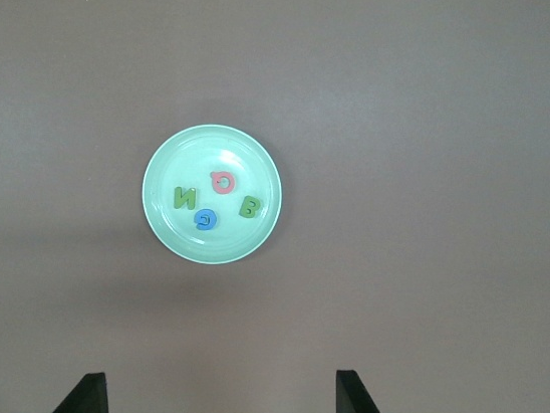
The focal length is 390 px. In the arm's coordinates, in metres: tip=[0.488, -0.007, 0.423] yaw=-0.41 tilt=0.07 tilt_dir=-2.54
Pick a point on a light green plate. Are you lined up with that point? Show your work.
Light green plate: pixel (212, 195)
Where the gripper would land: (247, 228)
Gap right in the image ≈ -0.052 m
Gap up in the image ≈ 0.049 m
Image right, in the arm's axes = (cos(yaw), sin(yaw)) = (cos(-0.41), sin(-0.41)) = (0.917, -0.399)
Image up, in the arm's axes = (-sin(yaw), cos(yaw)) = (0.399, 0.917)
Move = gap right × image right + gap up × image up = -0.052 × (0.917, -0.399) + 0.049 × (0.399, 0.917) = (-0.028, 0.066) m
Target = tip + move = (0.488, -0.007) + (-0.028, 0.066) = (0.460, 0.059) m
Length of the move = √((-0.028)² + 0.066²) = 0.072 m
Lined up (within 0.02 m)? 0.072 ≥ 0.02, so no
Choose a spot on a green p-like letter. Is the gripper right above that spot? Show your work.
Green p-like letter: pixel (188, 197)
Where the gripper would land: (247, 228)
Gap right in the image ≈ -0.087 m
Gap up in the image ≈ 0.046 m
Image right, in the arm's axes = (cos(yaw), sin(yaw)) = (cos(-0.41), sin(-0.41)) = (0.917, -0.399)
Image up, in the arm's axes = (-sin(yaw), cos(yaw)) = (0.399, 0.917)
Move = gap right × image right + gap up × image up = -0.087 × (0.917, -0.399) + 0.046 × (0.399, 0.917) = (-0.061, 0.077) m
Target = tip + move = (0.488, -0.007) + (-0.061, 0.077) = (0.427, 0.070) m
Length of the move = √((-0.061)² + 0.077²) = 0.098 m
Lined up (within 0.02 m)? 0.098 ≥ 0.02, so no
